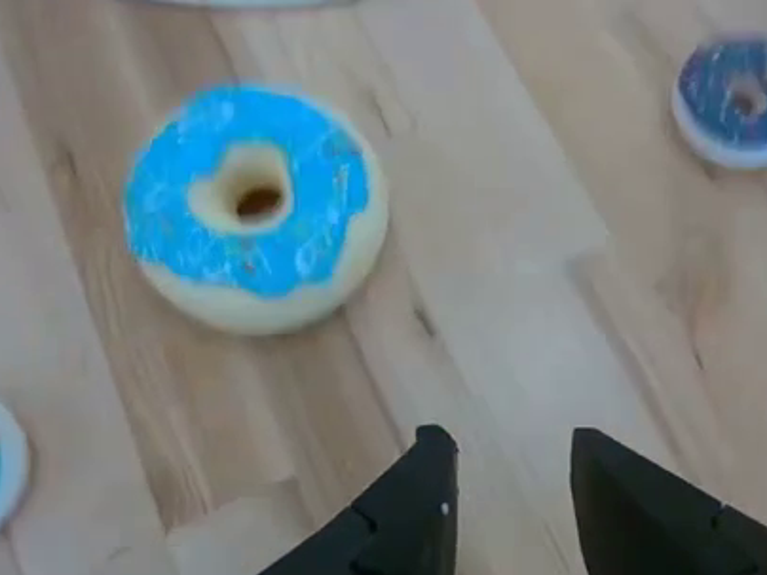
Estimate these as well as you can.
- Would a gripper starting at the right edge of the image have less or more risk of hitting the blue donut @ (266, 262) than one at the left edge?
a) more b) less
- b)
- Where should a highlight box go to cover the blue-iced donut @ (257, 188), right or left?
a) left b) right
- a)
